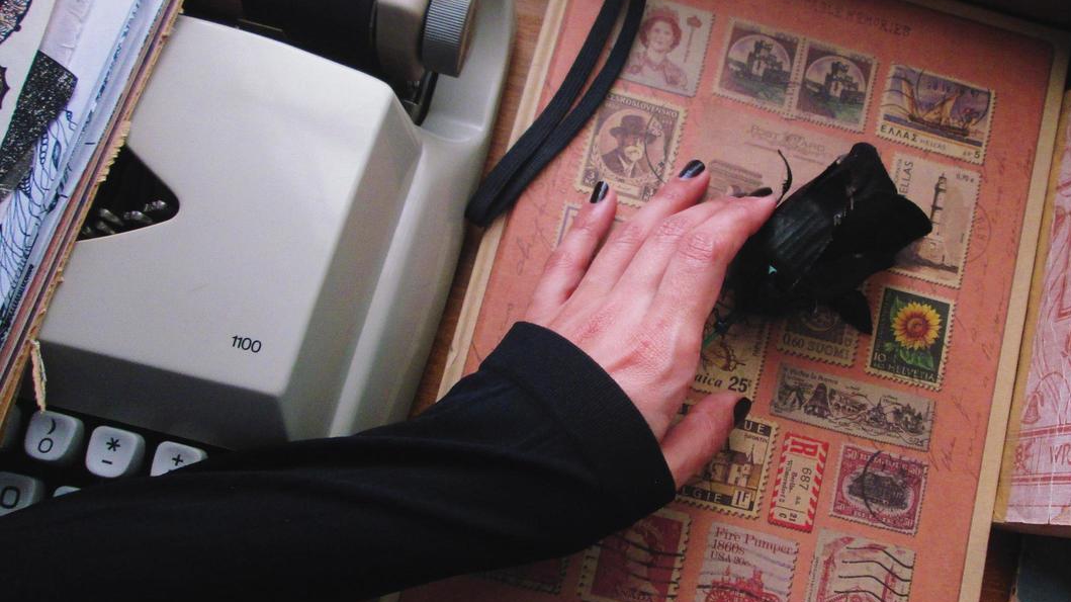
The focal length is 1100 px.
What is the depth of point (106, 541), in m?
0.315
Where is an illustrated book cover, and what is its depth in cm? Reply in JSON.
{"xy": [831, 407], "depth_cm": 43.1}
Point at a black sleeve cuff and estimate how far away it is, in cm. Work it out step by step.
Location: (589, 414)
Edges: (511, 328), (667, 501)
Apparent size = √((667 − 511)² + (501 − 328)²) = 233 px
Physical size ≈ 7.8 cm
Depth = focal length × physical size ÷ apparent size = 1100 × 7.8 ÷ 233 = 36.8 cm
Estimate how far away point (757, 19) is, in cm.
45.1
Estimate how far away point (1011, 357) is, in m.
0.441
